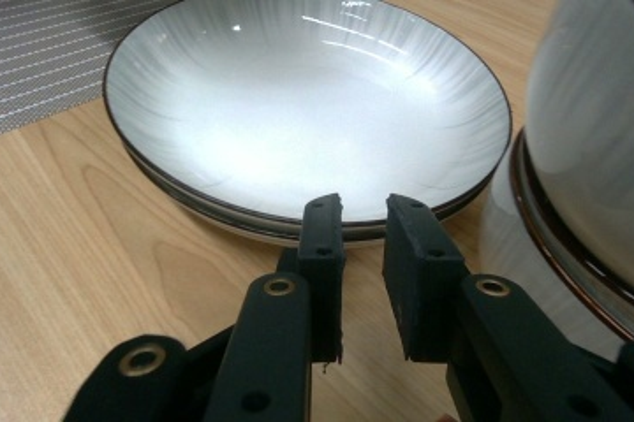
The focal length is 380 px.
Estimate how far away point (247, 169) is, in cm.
17.0
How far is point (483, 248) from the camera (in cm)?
12.3
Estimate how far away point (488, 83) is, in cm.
19.0
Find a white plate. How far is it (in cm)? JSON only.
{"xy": [287, 101], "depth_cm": 20.3}
